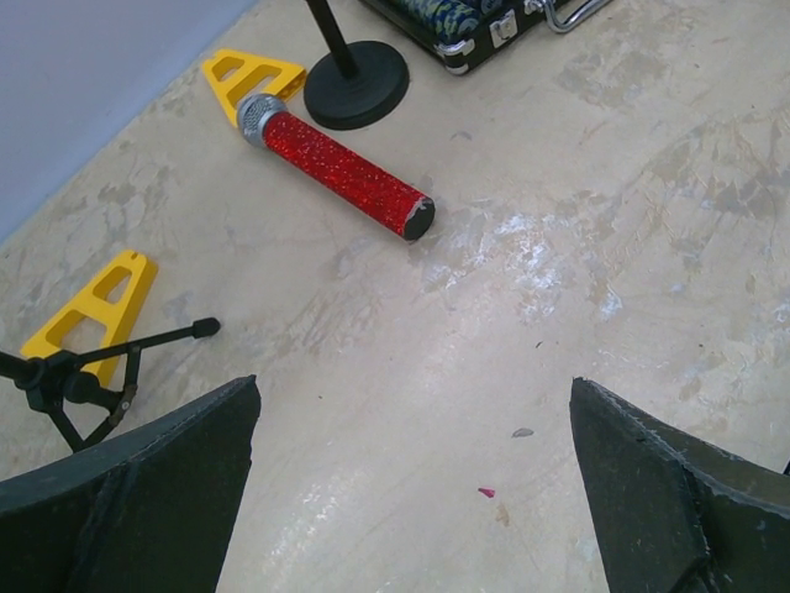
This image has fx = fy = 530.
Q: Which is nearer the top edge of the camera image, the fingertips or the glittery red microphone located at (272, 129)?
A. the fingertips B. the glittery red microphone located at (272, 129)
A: B. the glittery red microphone located at (272, 129)
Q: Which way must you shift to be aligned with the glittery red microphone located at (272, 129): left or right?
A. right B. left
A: B. left
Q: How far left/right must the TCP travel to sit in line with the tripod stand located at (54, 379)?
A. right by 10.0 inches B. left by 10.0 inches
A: B. left by 10.0 inches
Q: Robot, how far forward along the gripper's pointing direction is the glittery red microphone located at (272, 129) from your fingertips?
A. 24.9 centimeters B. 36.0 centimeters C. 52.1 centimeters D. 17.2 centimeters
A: B. 36.0 centimeters
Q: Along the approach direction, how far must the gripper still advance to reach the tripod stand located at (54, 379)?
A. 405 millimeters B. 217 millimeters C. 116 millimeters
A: C. 116 millimeters
